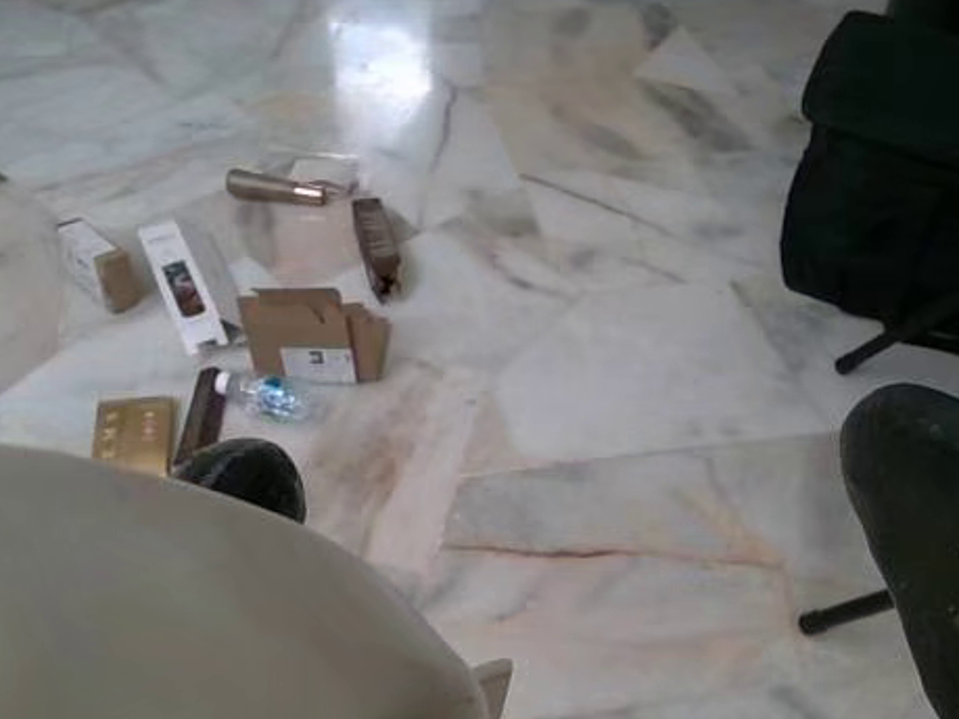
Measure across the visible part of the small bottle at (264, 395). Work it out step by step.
Actual size ≈ 11.7 cm
Edge pixels: (214, 383), (307, 406)
Size in pixels = √((307 - 214)² + (406 - 383)²) = 96 px
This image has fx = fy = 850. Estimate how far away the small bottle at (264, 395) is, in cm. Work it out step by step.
Depth = focal length × actual size / size in pixels = 850 × 11.7 / 96 = 103.6 cm
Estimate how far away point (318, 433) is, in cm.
100.6
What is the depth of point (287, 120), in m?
1.43
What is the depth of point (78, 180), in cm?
131.6
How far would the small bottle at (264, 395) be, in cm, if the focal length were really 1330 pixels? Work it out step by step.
Depth = focal length × actual size / size in pixels = 1330 × 11.7 / 96 = 162.1 cm
